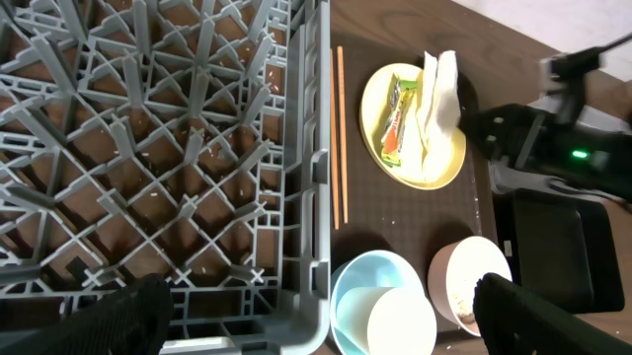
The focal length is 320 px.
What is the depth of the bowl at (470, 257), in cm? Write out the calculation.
True size ≈ 11.4 cm
Edge pixels: (444, 316), (489, 240)
Size in the image = √((489 - 444)² + (316 - 240)²) = 88 px
Depth = focal length × true size / size in the image = 320 × 11.4 / 88 = 41.5 cm
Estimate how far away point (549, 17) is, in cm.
62.2
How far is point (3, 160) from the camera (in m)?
0.251
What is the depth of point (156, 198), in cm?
30.2
